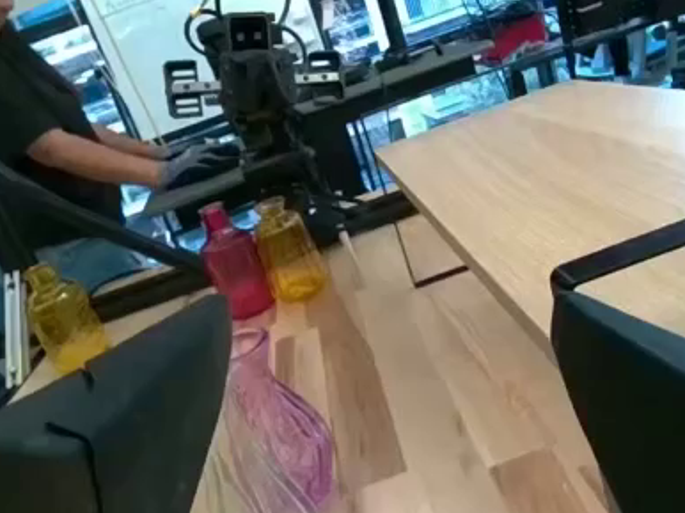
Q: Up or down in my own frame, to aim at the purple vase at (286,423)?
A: Camera frame says down.
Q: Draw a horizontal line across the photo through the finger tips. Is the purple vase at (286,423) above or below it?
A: In the photo, the purple vase at (286,423) is below the finger tips.
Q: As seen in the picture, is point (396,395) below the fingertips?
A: Yes.
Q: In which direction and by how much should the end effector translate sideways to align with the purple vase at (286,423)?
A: It's 5.4 cm to the left.
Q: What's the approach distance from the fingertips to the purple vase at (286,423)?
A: 25.4 cm more.
